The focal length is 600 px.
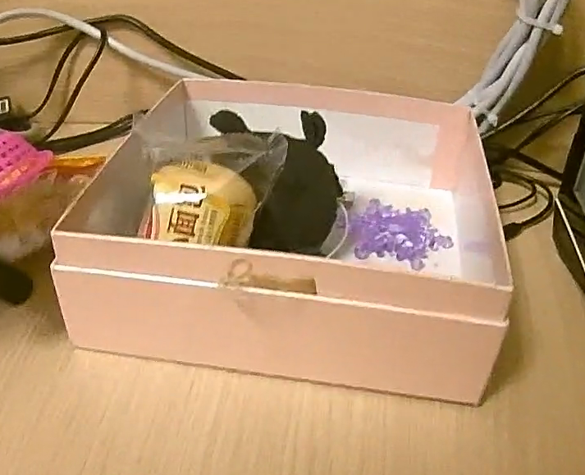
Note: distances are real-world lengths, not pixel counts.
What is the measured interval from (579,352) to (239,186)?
0.660 ft

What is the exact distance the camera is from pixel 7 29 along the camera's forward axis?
456 millimetres

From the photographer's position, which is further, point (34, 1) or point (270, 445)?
point (34, 1)

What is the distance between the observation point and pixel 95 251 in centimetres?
24.9

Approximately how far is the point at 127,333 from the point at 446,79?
1.004 feet

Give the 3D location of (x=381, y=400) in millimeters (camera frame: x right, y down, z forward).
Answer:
(41, 74, 272)

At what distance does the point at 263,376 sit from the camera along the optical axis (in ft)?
0.919

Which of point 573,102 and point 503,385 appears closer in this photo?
point 503,385

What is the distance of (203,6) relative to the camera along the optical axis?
44.1 centimetres

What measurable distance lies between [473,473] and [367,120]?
24.4 centimetres

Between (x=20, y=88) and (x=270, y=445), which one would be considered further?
(x=20, y=88)

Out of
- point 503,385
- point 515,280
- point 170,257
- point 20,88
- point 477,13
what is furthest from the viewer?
point 20,88

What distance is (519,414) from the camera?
0.270 meters

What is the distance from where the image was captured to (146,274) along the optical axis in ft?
0.830

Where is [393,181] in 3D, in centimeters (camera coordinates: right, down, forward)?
(7.0, -4.0, 42.6)

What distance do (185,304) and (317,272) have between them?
59mm

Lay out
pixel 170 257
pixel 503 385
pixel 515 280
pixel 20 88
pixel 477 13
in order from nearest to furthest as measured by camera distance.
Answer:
pixel 170 257 < pixel 503 385 < pixel 515 280 < pixel 477 13 < pixel 20 88

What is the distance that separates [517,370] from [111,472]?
0.665 ft

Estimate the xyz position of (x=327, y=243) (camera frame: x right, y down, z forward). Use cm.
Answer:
(2.0, 0.3, 35.7)

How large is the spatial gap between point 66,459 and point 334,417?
0.119 metres

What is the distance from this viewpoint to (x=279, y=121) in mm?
410

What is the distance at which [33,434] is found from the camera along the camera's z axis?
9.55 inches

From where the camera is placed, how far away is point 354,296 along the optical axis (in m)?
0.250
